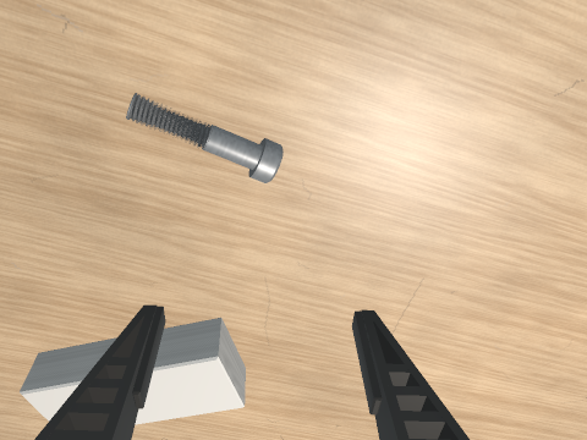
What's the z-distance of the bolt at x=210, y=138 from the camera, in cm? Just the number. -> 12.1
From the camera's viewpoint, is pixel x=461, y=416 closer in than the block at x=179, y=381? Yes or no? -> no
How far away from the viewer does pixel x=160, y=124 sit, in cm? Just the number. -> 11.8
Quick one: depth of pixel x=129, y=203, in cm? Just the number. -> 14.3
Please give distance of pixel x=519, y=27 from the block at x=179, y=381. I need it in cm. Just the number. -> 16.1
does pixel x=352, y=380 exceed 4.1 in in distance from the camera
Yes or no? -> yes
